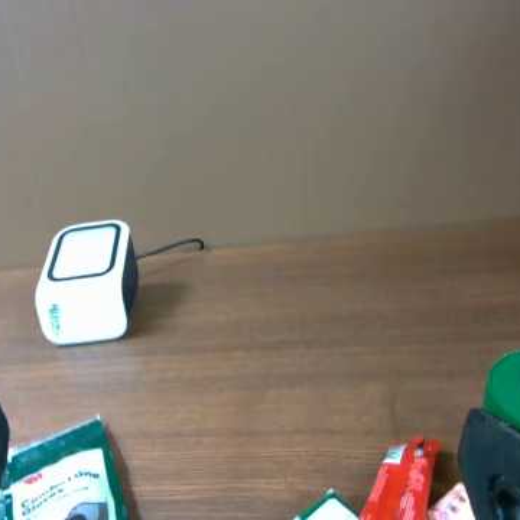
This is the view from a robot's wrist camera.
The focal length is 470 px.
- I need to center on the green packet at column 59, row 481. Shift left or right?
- left
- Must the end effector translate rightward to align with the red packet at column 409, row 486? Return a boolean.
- true
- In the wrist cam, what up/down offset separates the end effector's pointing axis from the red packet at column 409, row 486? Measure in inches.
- down by 5.7 inches
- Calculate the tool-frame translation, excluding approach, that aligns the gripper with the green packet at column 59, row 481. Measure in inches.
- left by 4.3 inches / down by 7.0 inches
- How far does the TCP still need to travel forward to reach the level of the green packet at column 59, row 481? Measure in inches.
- 5.4 inches
